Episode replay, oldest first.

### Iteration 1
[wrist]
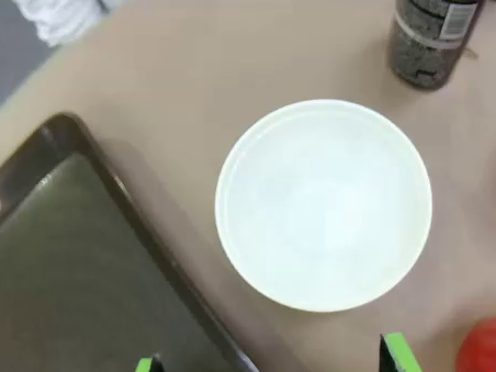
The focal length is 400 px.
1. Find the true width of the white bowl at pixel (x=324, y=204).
Maybe 4.3 in.

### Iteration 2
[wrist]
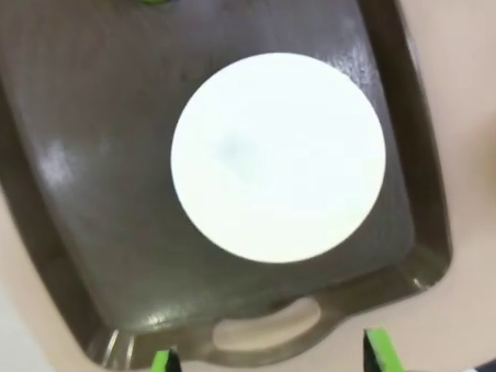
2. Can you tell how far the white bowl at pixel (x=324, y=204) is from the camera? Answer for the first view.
It's about 9.4 in away.
